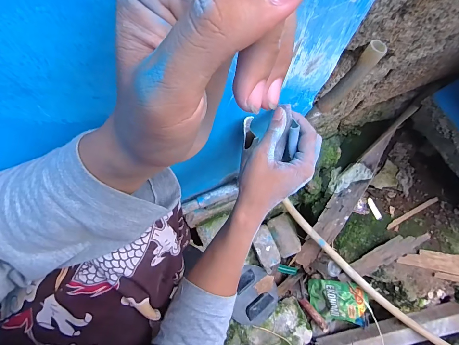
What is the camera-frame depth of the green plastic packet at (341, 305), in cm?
73.5
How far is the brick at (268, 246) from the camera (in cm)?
71.8
